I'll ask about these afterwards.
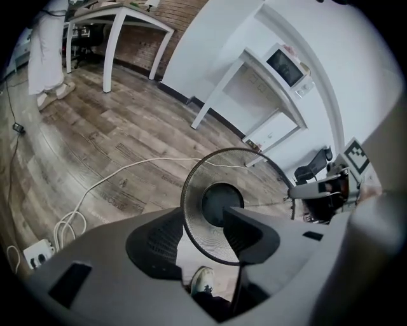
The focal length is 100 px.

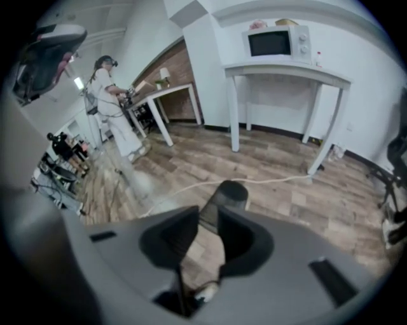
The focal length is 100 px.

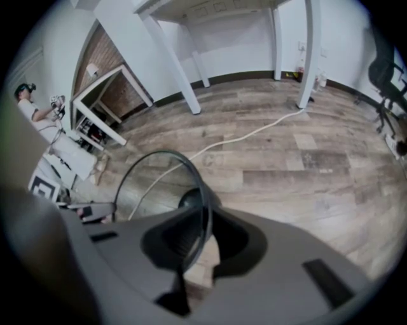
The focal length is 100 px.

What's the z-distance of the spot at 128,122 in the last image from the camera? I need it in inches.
Close to 52.4 inches.
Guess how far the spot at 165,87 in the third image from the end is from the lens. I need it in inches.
The spot at 165,87 in the third image from the end sits about 37.7 inches away.
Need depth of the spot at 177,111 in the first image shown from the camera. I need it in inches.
35.9 inches from the camera.
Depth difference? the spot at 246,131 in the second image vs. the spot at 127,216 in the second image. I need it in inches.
by 23.8 inches
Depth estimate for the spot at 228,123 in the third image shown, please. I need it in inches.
Looks like 21.1 inches.
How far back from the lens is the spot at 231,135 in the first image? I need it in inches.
51.3 inches or so.
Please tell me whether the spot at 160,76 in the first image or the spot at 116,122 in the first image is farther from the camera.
the spot at 160,76 in the first image
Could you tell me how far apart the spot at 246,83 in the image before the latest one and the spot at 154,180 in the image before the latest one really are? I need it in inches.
My estimate is 59.1 inches.
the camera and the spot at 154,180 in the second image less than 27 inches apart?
Nope.
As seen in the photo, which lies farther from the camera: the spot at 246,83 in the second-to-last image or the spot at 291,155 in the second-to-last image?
The spot at 246,83 in the second-to-last image is more distant.
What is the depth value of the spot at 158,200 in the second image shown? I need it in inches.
Looks like 28.7 inches.
